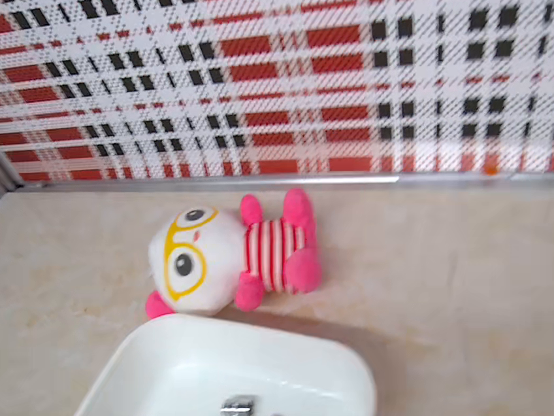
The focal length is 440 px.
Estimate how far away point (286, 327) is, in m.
0.476
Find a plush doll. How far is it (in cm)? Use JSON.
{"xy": [220, 258], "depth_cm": 46.3}
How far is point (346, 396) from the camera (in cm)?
39.2
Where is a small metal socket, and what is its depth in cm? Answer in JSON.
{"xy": [238, 408], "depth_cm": 41.1}
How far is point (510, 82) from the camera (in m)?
0.535
